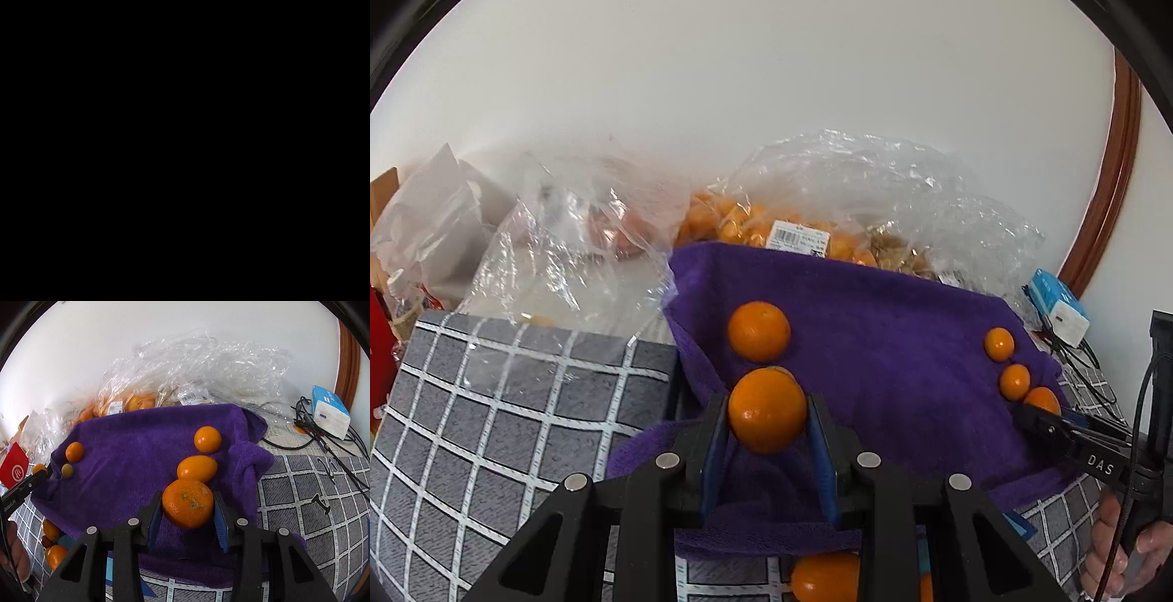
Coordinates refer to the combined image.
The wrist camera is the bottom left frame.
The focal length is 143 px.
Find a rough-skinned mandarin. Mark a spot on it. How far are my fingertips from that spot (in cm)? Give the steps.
Where the fingertips would meet: pixel (189, 497), depth ~ 12.9 cm
Rough-skinned mandarin: pixel (187, 504), depth ~ 9.4 cm
Ahead = object depth - fingertip depth = 9.4 - 12.9 = -3.5 cm
Right of the fingertips ~ -0.1 cm
Down from the fingertips ~ -0.6 cm
Distance = sqrt(ahead**2 + right**2 + down**2) = sqrt((-3.5)**2 + (-0.1)**2 + (-0.6)**2) = 3.6 cm
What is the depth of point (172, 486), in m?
0.106
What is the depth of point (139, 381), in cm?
28.1
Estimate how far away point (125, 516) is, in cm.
13.5
